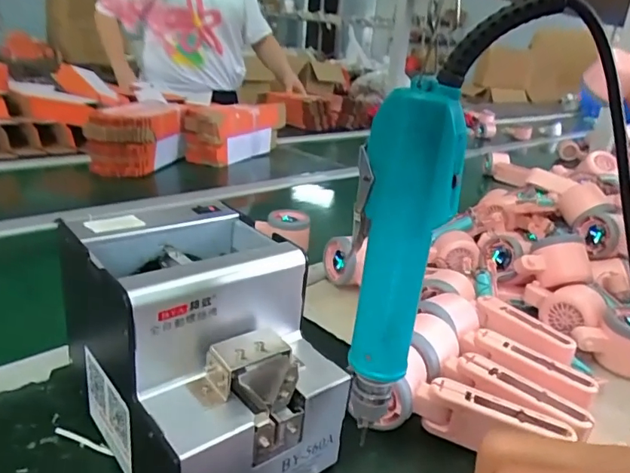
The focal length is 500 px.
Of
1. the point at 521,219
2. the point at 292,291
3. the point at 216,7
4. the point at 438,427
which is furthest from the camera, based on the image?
the point at 216,7

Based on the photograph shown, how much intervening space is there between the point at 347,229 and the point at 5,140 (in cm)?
73.7

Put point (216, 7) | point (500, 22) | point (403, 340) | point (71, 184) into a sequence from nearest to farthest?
point (500, 22), point (403, 340), point (71, 184), point (216, 7)

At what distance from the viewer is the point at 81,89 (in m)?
1.118

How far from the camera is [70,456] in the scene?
0.339m

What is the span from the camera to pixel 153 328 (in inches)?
10.89

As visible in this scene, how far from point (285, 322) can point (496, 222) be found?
1.398 feet

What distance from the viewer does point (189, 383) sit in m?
0.299

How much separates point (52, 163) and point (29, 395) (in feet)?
2.532

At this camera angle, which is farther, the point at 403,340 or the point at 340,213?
the point at 340,213

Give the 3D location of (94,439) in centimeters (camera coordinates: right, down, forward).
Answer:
(-15.4, 14.2, 34.9)

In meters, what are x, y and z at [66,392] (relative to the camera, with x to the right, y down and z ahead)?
(-0.192, 0.121, 0.387)

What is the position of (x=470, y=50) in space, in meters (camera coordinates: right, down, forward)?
(0.068, -0.081, 0.218)

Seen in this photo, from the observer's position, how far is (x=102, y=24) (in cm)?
152.6

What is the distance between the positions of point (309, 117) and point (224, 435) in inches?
54.52

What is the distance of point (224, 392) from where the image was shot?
29.1cm

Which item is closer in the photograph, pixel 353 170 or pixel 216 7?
pixel 353 170

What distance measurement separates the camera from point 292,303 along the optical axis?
0.344 meters

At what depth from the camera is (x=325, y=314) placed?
537mm

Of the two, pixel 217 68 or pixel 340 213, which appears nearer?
pixel 340 213

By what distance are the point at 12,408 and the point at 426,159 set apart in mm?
343

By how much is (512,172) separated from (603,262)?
62.8cm

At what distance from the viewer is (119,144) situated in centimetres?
91.7
